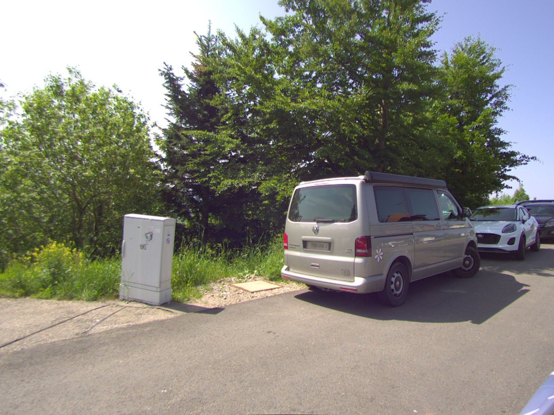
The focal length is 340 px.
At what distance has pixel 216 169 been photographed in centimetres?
1089

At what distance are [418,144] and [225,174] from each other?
21.7 feet

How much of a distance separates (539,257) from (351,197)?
7.93 meters

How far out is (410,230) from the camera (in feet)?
17.8

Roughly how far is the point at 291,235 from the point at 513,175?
14.6 meters

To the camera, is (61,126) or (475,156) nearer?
(61,126)

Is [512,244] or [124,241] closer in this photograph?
[124,241]

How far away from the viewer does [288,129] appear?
999 cm

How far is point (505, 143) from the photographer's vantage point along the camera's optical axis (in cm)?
1798

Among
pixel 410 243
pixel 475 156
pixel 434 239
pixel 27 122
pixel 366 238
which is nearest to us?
pixel 366 238

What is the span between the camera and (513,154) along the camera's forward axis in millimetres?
16560

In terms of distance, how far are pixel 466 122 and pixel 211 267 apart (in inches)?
553

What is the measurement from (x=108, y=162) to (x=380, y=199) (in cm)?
770

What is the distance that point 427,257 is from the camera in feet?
18.9

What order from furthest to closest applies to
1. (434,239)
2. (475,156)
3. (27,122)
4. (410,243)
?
(475,156) → (27,122) → (434,239) → (410,243)

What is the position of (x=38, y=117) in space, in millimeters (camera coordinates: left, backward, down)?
(6003, -8792, -2194)

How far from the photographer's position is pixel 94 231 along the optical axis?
30.7 feet

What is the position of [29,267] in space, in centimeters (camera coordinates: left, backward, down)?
(444, -632, 105)

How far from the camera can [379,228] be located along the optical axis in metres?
4.87

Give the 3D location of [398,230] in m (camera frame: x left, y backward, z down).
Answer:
(-1.85, -5.21, 0.34)

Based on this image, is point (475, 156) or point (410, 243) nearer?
point (410, 243)

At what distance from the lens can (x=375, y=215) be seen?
4.90 metres

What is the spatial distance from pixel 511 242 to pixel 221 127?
9494 millimetres
